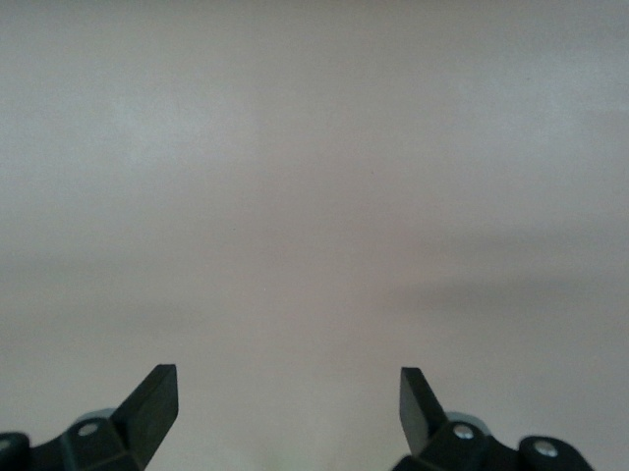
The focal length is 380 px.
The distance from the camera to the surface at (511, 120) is 528 mm.
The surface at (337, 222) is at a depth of 563 mm.
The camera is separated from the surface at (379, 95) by 530 mm.
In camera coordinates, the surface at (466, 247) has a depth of 560 mm.
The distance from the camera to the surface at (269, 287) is 583 mm.
